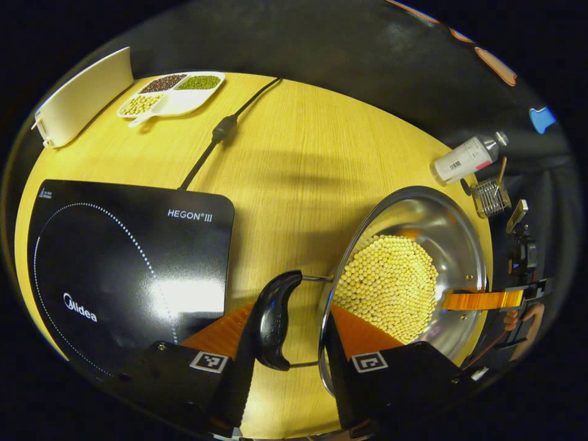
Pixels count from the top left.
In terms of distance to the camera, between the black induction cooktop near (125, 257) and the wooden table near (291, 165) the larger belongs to the wooden table.
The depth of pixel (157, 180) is 17.7 cm.
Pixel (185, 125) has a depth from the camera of 20.4 cm.
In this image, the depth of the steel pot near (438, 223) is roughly 19.7 cm.
